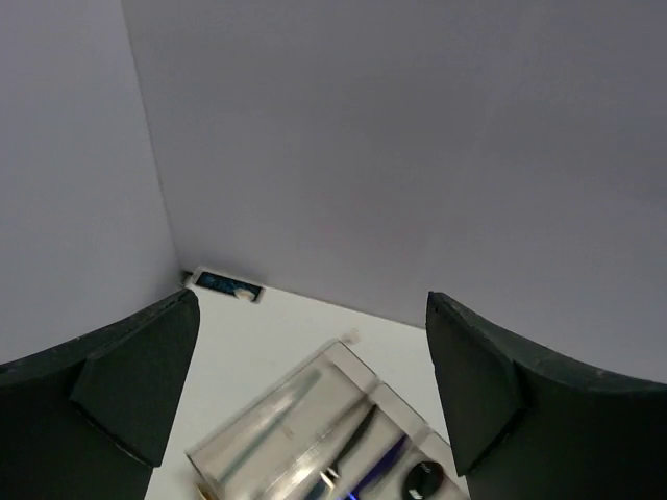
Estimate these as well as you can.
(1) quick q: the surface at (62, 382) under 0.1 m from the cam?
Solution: yes
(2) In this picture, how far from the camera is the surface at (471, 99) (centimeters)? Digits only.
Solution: 38.8
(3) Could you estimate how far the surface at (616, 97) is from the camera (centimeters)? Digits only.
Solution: 35.5
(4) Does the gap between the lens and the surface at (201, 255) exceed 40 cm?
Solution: yes
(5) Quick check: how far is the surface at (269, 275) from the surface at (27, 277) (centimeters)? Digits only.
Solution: 32.9
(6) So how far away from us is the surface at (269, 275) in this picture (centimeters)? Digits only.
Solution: 65.0
